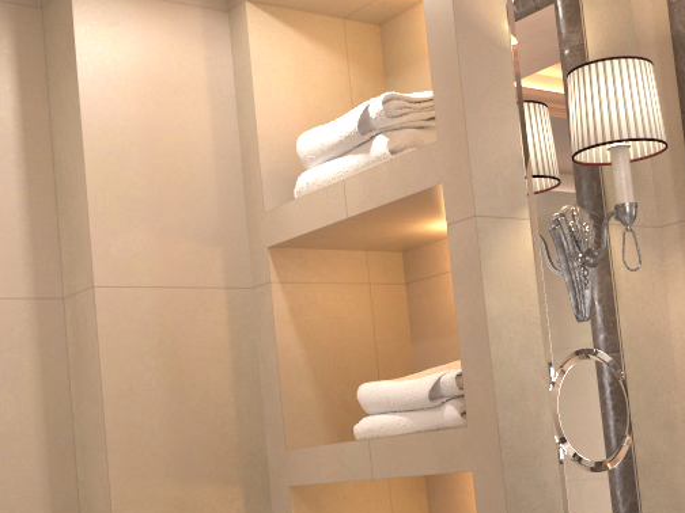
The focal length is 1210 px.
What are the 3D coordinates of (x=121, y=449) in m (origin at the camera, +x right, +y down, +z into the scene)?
(-0.44, 0.39, 2.47)

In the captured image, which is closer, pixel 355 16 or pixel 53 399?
pixel 53 399

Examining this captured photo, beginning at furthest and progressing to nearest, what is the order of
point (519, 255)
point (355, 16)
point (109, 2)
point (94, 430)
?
point (355, 16) > point (109, 2) > point (94, 430) > point (519, 255)

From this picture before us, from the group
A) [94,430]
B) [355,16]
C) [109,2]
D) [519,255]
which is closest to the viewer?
[519,255]

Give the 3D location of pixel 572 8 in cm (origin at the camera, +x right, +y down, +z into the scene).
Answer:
(45, -49, 237)

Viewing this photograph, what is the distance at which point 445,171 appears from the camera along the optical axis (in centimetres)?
219

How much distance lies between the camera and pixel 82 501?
2.55 metres

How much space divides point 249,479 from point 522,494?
770mm

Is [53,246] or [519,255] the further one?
[53,246]

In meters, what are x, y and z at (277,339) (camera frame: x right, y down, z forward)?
(-0.14, 0.18, 2.65)

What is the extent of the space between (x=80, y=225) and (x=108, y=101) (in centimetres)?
27

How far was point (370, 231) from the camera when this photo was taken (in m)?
2.59

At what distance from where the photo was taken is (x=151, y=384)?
100 inches

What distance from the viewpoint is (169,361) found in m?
2.57

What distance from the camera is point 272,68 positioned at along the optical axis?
9.12ft

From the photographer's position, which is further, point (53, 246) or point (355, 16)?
point (355, 16)

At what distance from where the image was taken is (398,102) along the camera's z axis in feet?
7.88

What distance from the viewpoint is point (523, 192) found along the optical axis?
2201 mm

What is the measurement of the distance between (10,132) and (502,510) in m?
1.33

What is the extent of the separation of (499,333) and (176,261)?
83 cm

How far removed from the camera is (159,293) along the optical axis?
2594 millimetres

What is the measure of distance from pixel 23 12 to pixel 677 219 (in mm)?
1459

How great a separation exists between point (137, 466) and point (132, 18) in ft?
3.15
